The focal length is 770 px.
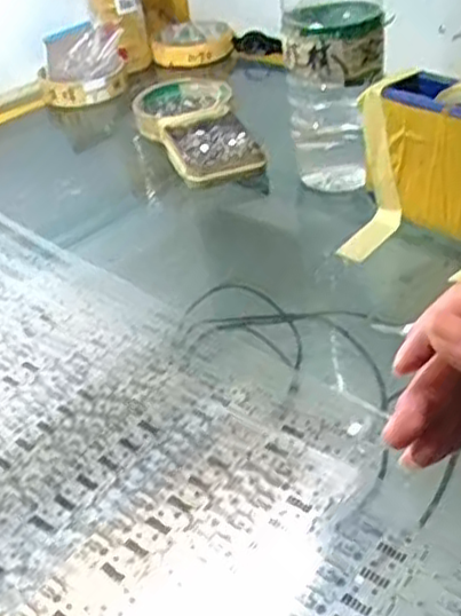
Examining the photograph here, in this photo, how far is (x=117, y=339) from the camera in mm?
430

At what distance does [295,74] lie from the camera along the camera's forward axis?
499mm

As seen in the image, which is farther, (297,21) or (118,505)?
(297,21)

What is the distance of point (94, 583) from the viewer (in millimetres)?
304

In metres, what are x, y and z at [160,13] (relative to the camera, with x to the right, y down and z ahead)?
(-0.079, -0.337, 0.883)

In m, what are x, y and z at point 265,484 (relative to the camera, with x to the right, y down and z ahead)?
(0.015, 0.075, 0.329)

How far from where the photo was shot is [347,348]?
66.1 cm

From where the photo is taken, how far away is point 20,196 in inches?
33.10

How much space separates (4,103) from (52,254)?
0.30m

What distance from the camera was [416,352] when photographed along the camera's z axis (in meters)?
0.29

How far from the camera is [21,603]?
300 mm

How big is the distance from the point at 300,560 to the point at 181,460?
0.253 ft

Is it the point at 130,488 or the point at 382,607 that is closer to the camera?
the point at 382,607

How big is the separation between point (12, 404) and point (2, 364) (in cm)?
3.6

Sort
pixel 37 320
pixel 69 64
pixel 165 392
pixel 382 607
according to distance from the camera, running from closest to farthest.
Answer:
pixel 382 607 → pixel 165 392 → pixel 37 320 → pixel 69 64

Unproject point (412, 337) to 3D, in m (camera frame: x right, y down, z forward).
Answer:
(0.070, 0.011, 0.293)

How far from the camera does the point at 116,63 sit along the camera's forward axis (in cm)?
76.4

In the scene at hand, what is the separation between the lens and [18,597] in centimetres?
30.3

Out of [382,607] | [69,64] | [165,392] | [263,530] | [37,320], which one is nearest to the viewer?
[382,607]

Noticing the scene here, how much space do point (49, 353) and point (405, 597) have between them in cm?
23.4

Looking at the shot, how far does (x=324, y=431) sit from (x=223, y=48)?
1.815 ft

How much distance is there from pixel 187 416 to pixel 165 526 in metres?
0.06
